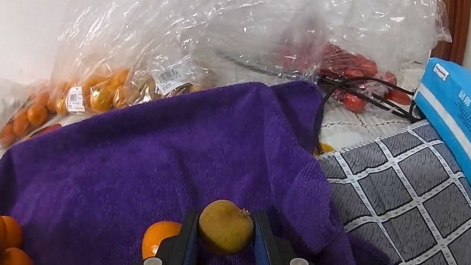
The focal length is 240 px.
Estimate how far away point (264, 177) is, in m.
0.17
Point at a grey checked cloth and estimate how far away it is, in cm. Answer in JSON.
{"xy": [403, 194], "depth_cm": 13.8}
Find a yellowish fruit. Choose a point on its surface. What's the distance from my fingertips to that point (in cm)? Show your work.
Where the fingertips would meet: pixel (228, 223), depth: about 12.9 cm
Yellowish fruit: pixel (226, 227), depth: about 10.5 cm
Ahead = object depth - fingertip depth = 10.5 - 12.9 = -2.4 cm
Right of the fingertips: about -0.1 cm
Down from the fingertips: about -0.5 cm
Straight-line distance = sqrt(ahead^2 + right^2 + down^2) = sqrt((-2.4)^2 + (-0.1)^2 + (-0.5)^2) = 2.5 cm
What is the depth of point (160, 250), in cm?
8.7
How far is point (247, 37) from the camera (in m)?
0.21
